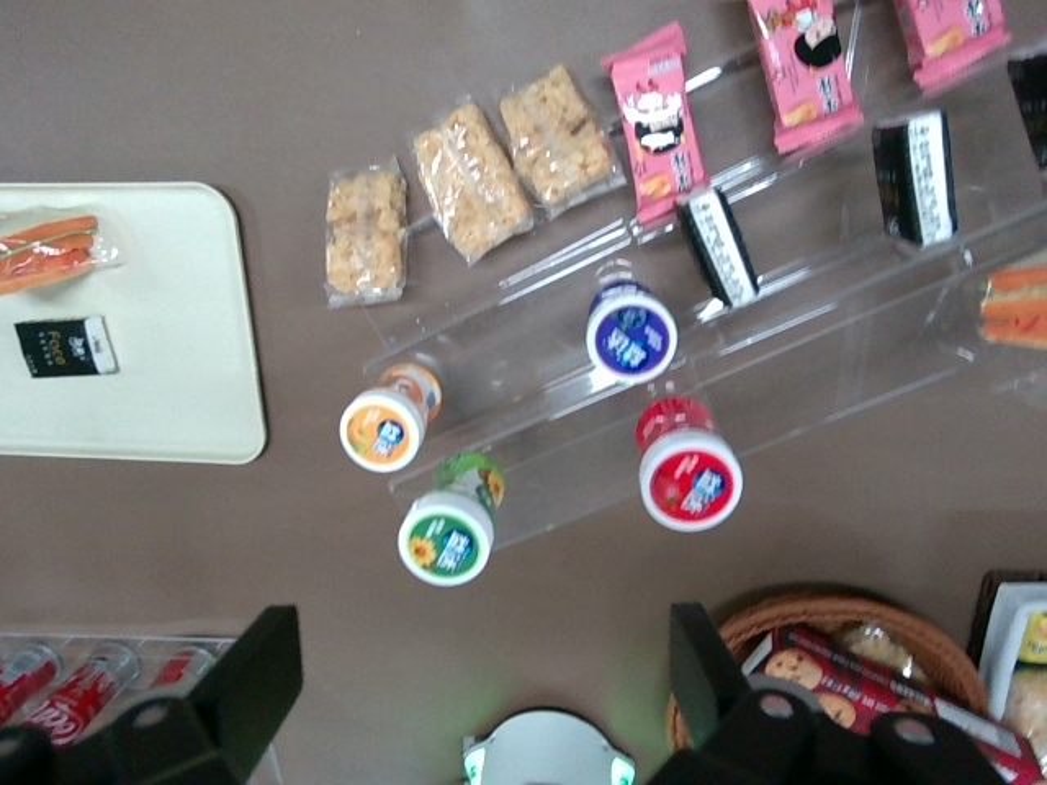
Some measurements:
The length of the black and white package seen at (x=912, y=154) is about 0.076 m.
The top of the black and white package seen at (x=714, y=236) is 0.144 m above the tabletop.
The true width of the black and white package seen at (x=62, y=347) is 0.052 m.
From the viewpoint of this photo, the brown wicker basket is 0.567 m away.
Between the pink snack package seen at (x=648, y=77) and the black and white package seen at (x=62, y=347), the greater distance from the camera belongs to the black and white package.
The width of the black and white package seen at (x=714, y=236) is 0.030 m.
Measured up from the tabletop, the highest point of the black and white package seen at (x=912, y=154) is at 0.145 m.
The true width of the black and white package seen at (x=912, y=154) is 0.044 m.
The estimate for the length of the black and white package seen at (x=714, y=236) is 0.075 m.
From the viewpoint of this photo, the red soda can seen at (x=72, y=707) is 0.625 m away.
